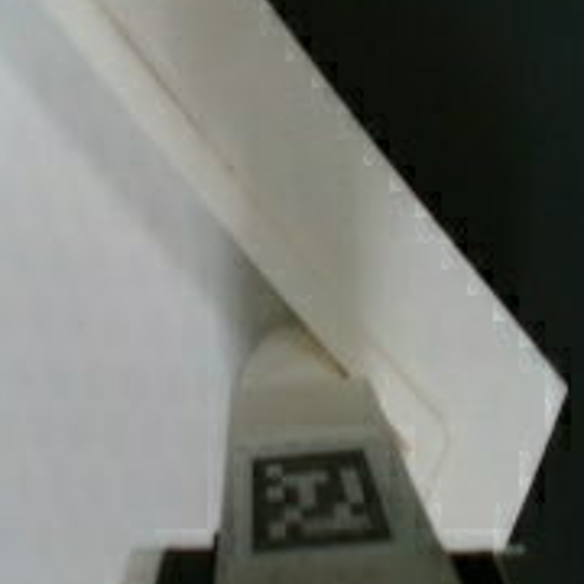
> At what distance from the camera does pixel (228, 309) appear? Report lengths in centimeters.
14.0 cm
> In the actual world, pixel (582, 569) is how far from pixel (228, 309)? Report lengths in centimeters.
11.4 cm
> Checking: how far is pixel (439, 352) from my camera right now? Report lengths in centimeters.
11.6 cm
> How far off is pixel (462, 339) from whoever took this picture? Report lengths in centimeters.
11.6 cm
